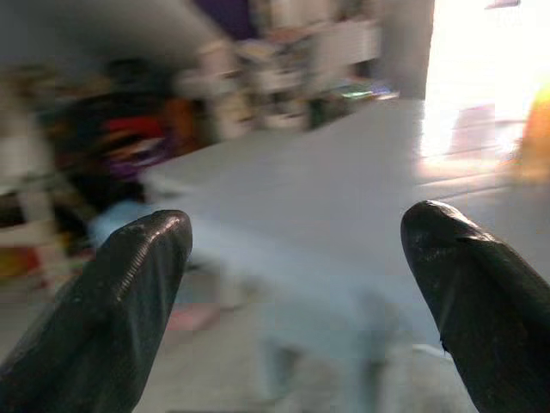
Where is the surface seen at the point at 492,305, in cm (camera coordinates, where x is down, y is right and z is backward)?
(1.8, 3.9, -6.4)

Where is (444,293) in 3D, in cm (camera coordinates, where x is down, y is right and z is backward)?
(2.0, 3.7, -7.9)

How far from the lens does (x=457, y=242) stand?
7.7 cm

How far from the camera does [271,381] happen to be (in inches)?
36.29

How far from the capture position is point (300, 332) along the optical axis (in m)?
0.87

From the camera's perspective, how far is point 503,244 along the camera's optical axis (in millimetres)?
72

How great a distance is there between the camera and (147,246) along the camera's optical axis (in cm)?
7.6

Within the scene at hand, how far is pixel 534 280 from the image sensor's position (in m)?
0.06

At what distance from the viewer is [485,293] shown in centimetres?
6.6

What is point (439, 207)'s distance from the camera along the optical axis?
95 millimetres

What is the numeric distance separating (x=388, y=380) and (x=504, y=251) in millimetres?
941

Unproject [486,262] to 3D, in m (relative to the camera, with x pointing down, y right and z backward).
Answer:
(0.011, 0.040, -0.067)

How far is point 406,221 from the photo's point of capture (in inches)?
3.94

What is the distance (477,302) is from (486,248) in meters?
0.01

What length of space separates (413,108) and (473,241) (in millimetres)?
946
